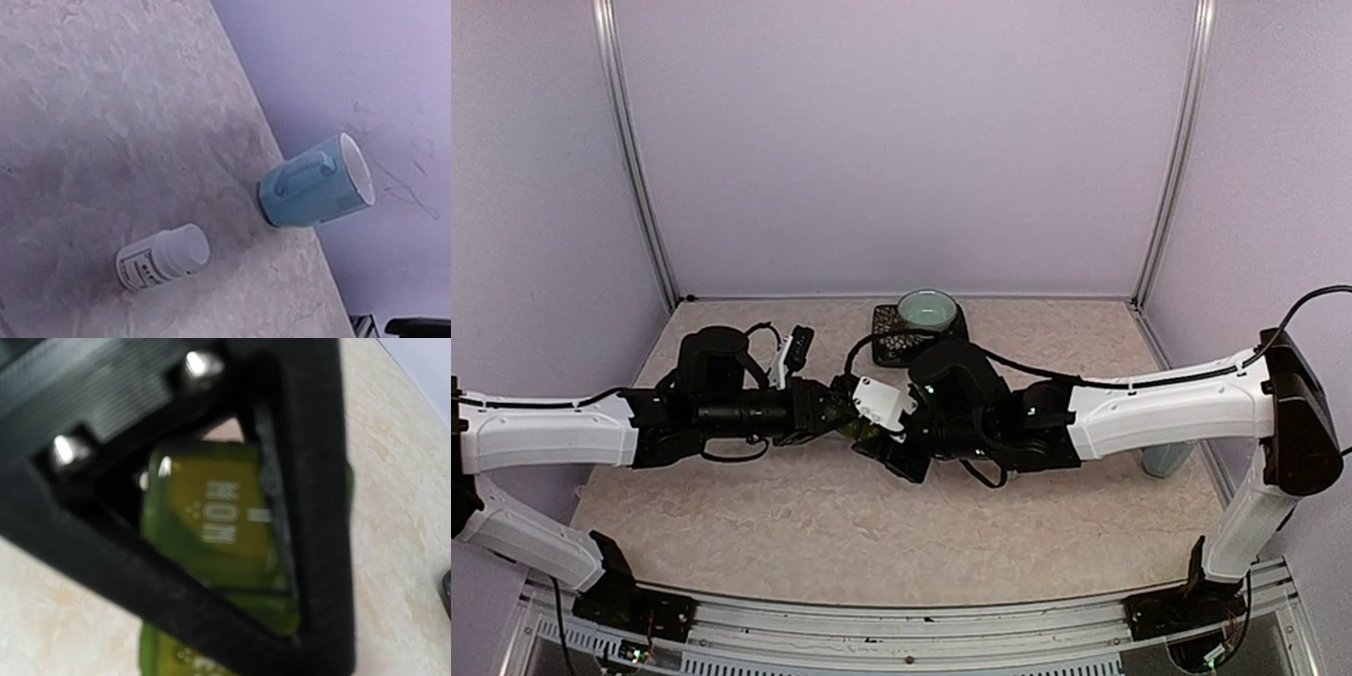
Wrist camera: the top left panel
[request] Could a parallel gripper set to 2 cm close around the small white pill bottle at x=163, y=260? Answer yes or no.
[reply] No.
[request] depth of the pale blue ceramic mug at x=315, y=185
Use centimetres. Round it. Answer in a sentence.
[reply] The pale blue ceramic mug at x=315, y=185 is at a depth of 53 cm.
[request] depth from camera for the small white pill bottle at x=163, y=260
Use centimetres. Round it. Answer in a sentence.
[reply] The depth of the small white pill bottle at x=163, y=260 is 35 cm.
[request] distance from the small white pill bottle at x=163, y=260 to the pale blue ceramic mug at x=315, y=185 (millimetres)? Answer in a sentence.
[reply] The small white pill bottle at x=163, y=260 and the pale blue ceramic mug at x=315, y=185 are 239 mm apart.
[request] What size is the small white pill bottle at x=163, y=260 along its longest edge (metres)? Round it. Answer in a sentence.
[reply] From one end to the other, the small white pill bottle at x=163, y=260 is roughly 0.07 m.
